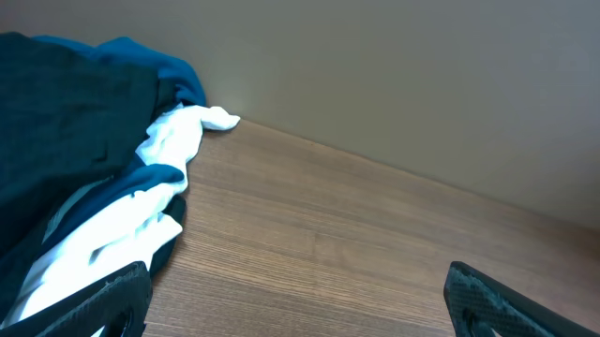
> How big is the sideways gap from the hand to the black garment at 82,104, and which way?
25.1 cm to the left
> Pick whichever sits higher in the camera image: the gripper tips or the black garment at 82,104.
the black garment at 82,104
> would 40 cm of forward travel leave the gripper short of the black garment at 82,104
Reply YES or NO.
NO
